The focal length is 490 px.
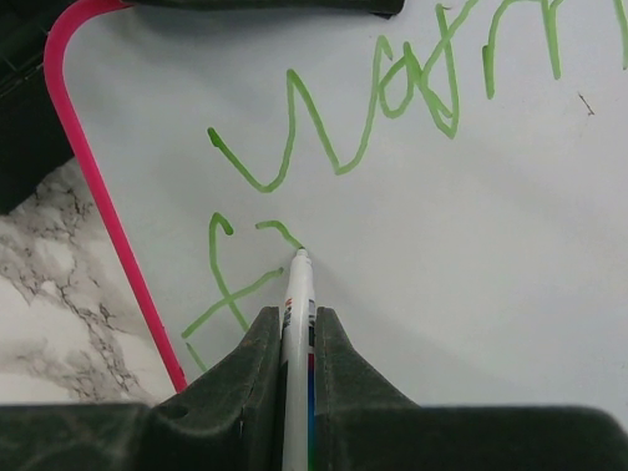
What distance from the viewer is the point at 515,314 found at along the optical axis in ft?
0.672

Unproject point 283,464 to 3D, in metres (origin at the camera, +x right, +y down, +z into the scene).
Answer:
(-0.006, 0.042, 0.089)

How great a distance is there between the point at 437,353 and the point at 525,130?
97 millimetres

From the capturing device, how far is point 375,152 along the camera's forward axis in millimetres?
174

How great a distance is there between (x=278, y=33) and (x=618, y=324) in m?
0.187

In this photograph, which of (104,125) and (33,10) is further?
(33,10)

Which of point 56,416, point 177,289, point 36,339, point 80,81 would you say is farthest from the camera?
point 36,339

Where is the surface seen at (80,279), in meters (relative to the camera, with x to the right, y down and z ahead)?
(-0.179, 0.034, 0.374)

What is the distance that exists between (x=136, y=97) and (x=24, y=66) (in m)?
0.221

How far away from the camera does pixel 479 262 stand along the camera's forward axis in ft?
0.636

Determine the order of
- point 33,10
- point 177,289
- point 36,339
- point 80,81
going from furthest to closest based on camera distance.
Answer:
1. point 36,339
2. point 33,10
3. point 177,289
4. point 80,81

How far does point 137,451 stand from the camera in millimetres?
38

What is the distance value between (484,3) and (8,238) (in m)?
0.390

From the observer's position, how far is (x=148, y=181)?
170mm

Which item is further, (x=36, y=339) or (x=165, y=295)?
(x=36, y=339)

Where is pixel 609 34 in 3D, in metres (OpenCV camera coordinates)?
(0.102, -0.070, 0.169)

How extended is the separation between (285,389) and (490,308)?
0.124 meters

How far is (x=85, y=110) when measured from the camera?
161mm

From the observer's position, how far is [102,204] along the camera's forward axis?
17.2cm

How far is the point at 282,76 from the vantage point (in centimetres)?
16.2

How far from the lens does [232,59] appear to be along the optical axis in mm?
159

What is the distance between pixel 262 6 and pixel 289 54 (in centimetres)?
1.9

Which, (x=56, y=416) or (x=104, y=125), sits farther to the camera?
(x=104, y=125)
